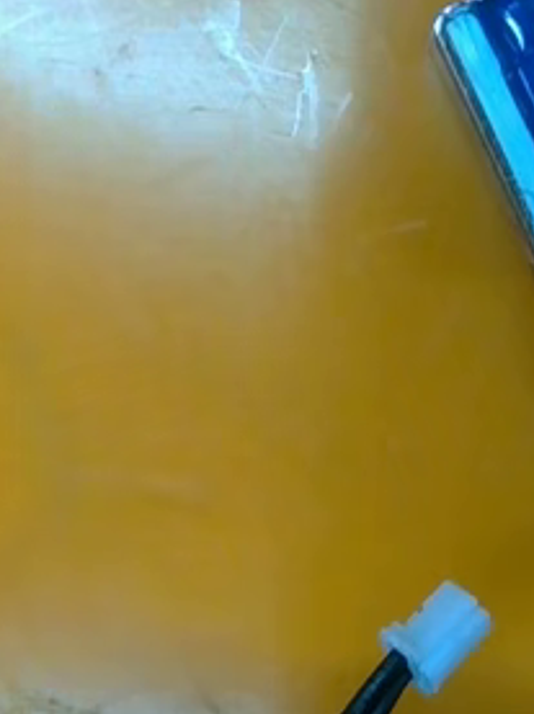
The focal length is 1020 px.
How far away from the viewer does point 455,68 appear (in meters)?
0.096

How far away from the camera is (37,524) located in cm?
12.7

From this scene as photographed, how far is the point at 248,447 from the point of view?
4.73 inches

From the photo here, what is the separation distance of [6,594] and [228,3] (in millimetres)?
76

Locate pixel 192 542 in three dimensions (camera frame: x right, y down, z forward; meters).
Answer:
(-0.009, 0.022, 0.124)

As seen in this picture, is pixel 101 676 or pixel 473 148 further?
pixel 101 676

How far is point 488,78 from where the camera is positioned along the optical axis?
0.095 metres

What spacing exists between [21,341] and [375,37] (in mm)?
54

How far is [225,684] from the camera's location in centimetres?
12.7

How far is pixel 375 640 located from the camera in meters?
0.123

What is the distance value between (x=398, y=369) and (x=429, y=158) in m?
0.024

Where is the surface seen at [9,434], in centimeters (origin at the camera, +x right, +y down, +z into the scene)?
(-3.1, 0.9, 12.5)

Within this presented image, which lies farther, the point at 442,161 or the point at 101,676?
the point at 101,676

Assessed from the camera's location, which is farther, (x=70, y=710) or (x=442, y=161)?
(x=70, y=710)

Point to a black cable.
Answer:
(365, 699)

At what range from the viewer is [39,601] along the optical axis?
129 mm

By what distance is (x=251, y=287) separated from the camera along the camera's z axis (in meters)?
0.116
